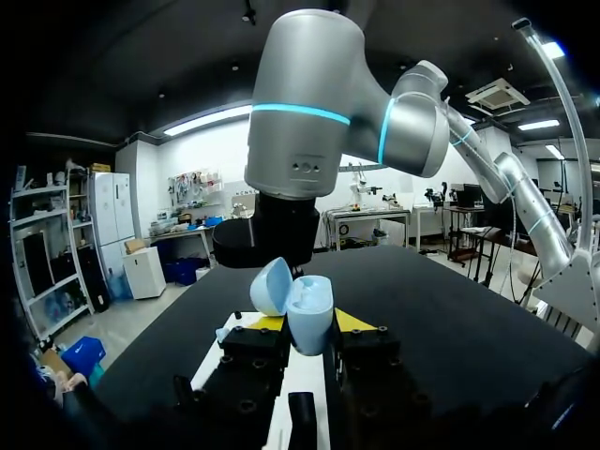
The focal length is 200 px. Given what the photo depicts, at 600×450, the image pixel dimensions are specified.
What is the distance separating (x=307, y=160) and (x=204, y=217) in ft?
11.19

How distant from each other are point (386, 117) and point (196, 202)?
3.51 m

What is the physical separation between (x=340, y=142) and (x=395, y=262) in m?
0.47

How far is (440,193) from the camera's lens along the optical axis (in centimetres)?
255.5

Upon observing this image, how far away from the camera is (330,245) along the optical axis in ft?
9.44

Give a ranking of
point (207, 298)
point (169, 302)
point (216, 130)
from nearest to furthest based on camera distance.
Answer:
point (207, 298) → point (169, 302) → point (216, 130)

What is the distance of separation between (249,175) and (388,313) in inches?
11.53

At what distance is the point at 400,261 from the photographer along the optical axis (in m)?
0.54

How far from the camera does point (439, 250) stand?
2.79 metres

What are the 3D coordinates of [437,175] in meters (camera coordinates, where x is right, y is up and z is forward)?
(2.264, 1.107, 3.001)

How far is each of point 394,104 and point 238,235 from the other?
22.9 centimetres

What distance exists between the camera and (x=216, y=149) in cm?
287.6

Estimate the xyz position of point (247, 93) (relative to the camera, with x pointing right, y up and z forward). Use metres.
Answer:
(-1.007, 2.154, 2.289)

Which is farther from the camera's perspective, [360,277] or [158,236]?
[158,236]

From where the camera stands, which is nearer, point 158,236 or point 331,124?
point 331,124

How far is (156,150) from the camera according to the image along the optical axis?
2.73m

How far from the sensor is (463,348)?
17.3 centimetres

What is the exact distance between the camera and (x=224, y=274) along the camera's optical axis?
56.0cm

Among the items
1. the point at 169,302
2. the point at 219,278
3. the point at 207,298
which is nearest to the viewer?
the point at 207,298

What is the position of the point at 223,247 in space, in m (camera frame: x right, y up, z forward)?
(-0.091, -0.011, 0.186)

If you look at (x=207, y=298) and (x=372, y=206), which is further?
(x=372, y=206)

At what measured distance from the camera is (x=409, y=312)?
289 millimetres

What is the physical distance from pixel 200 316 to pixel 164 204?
3782 mm
